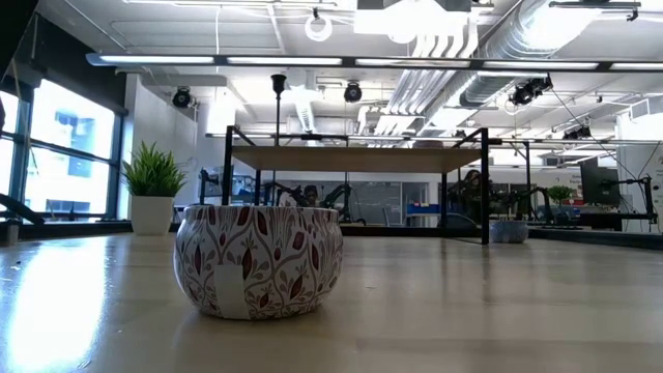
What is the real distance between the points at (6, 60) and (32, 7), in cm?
6.8
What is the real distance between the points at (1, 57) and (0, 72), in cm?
1.6
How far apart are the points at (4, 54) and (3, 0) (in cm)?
5.7
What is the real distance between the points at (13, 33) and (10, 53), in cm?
2.2
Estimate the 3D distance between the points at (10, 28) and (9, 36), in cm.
0.9
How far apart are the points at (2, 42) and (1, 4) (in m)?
0.040
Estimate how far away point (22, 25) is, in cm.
38.7
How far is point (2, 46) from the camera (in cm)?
37.7
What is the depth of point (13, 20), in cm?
37.8
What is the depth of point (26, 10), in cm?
38.5
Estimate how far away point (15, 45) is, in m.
0.387
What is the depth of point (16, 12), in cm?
37.7
